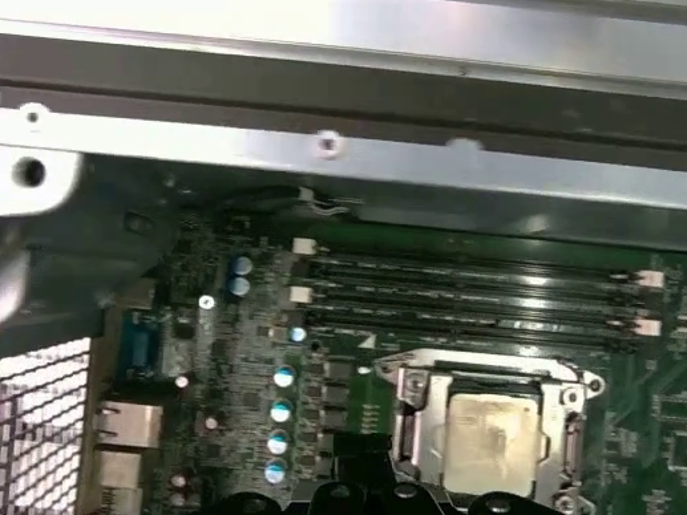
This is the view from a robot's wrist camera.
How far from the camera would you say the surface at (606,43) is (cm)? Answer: Somewhere near 27 centimetres.
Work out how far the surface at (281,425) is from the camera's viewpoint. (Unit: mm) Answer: Estimated at 232 millimetres.
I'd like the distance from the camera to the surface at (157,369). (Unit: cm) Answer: 23 centimetres, roughly.
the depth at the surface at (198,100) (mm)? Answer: 87 millimetres, roughly.
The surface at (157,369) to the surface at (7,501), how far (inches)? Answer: Around 3 inches.
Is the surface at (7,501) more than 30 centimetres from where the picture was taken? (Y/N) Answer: N.
